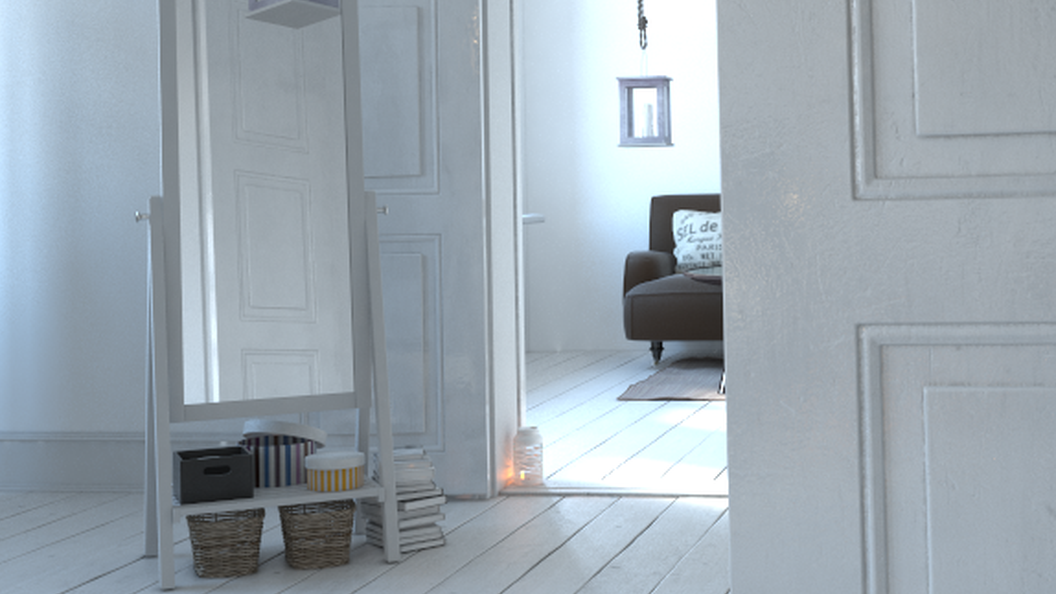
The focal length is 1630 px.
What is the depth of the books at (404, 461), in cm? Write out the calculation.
Edges: (369, 465), (428, 456)
Real span ≈ 15.1 cm
Span in the image = √((428 - 369)² + (465 - 456)²) = 60 px
Distance from the camera = focal length · real span / span in the image = 1630 · 15.1 / 60 = 410.2 cm
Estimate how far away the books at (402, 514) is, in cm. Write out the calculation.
Edges: (362, 512), (444, 503)
Real span ≈ 21.0 cm
Span in the image = √((444 - 362)² + (512 - 503)²) = 82 px
Distance from the camera = focal length · real span / span in the image = 1630 · 21.0 / 82 = 417.4 cm
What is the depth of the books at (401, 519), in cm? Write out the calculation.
Edges: (358, 519), (444, 519)
Real span ≈ 21.9 cm
Span in the image = 444 - 358 = 86 px
Distance from the camera = focal length · real span / span in the image = 1630 · 21.9 / 86 = 415.1 cm
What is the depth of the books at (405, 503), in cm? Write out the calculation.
Edges: (362, 508), (446, 498)
Real span ≈ 21.4 cm
Span in the image = √((446 - 362)² + (508 - 498)²) = 85 px
Distance from the camera = focal length · real span / span in the image = 1630 · 21.4 / 85 = 410.4 cm
